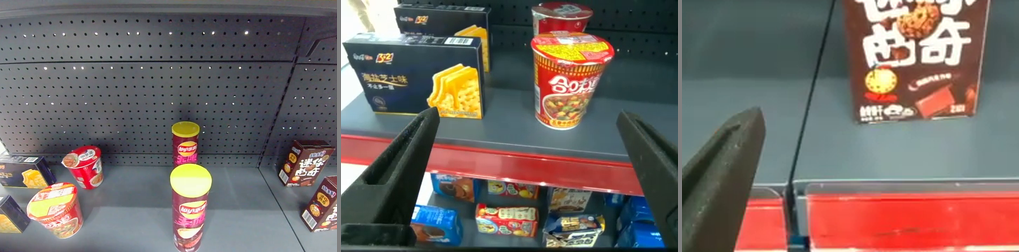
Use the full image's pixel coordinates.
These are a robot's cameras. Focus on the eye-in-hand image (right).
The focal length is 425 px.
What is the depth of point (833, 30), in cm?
40.9
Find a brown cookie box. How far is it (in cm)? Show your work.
Pixel: (913, 13)
Edge pixels: (845, 13), (987, 13)
Size in the image = 987 - 845 = 142 px
Actual size ~ 8.5 cm
Depth = focal length * actual size / size in the image = 425 * 8.5 / 142 = 25.4 cm
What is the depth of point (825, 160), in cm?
28.2
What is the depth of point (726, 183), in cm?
9.5
